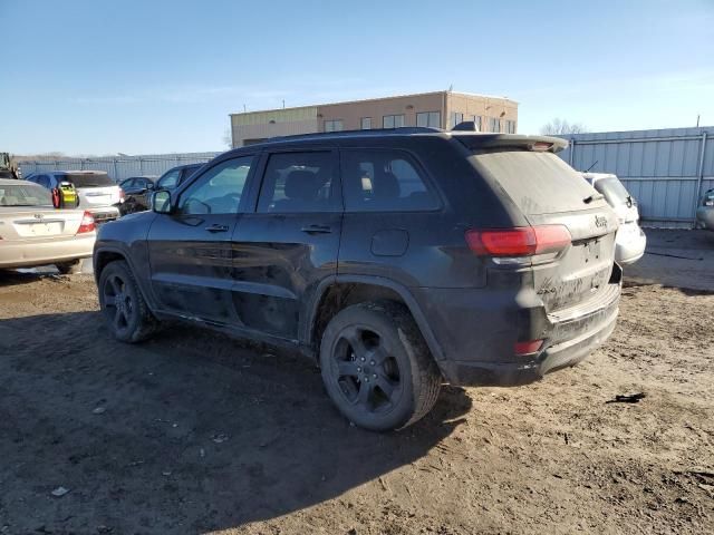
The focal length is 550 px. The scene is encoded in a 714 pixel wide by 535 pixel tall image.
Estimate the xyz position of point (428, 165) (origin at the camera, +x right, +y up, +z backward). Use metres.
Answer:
(0.44, 0.62, -3.33)

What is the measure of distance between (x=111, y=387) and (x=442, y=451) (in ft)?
9.02

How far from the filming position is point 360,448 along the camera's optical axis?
3441 millimetres

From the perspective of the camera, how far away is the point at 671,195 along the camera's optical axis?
52.4 feet

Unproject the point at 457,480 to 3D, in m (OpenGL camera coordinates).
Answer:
(0.57, -1.20, -3.09)

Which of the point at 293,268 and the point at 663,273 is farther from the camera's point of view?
the point at 663,273

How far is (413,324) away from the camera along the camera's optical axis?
11.1ft

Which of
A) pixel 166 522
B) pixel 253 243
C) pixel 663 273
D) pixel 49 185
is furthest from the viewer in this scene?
pixel 49 185

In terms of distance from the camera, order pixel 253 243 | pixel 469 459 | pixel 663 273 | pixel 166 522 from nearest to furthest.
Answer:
pixel 166 522
pixel 469 459
pixel 253 243
pixel 663 273

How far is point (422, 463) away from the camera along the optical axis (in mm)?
3273

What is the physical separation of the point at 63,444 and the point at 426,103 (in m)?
36.6

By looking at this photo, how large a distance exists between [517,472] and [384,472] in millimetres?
765

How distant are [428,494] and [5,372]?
12.9 feet

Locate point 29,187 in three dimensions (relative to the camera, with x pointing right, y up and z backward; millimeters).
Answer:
(-5334, 1299, -8922)

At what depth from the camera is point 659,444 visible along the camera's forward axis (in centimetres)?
342

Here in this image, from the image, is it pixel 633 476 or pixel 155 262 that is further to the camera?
pixel 155 262

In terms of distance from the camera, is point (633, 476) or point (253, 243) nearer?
point (633, 476)

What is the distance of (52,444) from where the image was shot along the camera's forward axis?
3.55 metres

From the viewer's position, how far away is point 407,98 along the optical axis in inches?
1497

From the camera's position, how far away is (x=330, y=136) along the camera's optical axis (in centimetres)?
399

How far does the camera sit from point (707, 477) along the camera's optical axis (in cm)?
305

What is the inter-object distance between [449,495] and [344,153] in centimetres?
228

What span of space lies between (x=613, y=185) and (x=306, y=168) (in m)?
6.04
